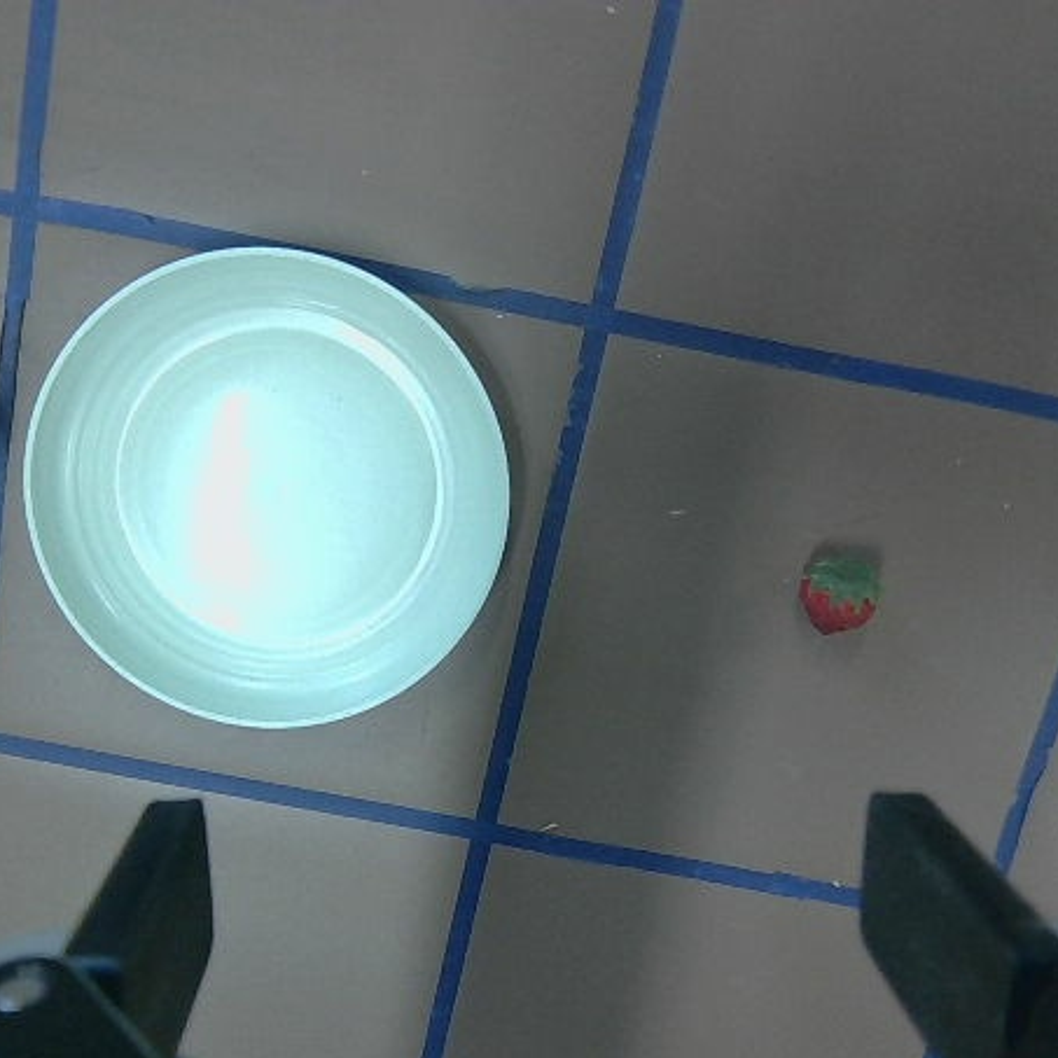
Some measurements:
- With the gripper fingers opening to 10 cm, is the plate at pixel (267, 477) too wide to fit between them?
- Yes
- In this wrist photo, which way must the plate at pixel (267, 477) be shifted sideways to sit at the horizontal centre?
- Right
